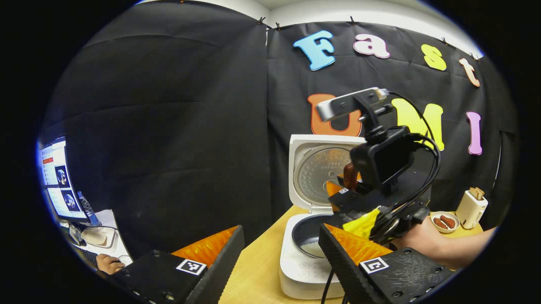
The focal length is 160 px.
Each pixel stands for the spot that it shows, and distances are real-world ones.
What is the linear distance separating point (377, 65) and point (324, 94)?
403 mm

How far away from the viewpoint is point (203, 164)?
700mm

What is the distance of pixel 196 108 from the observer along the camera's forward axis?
656mm

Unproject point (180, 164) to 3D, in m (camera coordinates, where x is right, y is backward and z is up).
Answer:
(-0.403, -0.635, -0.058)

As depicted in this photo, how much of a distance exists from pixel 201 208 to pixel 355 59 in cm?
125.4

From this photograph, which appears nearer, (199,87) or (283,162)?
(199,87)

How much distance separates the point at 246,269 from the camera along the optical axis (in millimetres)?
298

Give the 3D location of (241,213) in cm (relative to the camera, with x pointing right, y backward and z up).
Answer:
(-16.8, -83.3, -39.3)

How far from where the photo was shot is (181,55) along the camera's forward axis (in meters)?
0.548

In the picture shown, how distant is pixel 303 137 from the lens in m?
0.359

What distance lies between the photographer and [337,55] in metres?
0.735

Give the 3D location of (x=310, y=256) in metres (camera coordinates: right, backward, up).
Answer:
(0.071, -0.241, -0.228)

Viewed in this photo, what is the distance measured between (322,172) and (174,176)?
612mm

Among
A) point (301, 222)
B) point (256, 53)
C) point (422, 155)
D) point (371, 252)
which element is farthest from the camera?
point (256, 53)

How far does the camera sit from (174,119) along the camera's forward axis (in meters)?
0.600

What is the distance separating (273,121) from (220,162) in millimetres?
404

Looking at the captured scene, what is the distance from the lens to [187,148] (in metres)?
0.651

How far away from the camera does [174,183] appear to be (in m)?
0.617

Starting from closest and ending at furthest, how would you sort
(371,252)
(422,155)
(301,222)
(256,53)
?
(371,252) < (301,222) < (422,155) < (256,53)

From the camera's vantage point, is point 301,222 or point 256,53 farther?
point 256,53

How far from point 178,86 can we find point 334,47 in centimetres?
90.5

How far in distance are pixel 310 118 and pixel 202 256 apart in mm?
858

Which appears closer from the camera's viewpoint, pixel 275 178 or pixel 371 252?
pixel 371 252
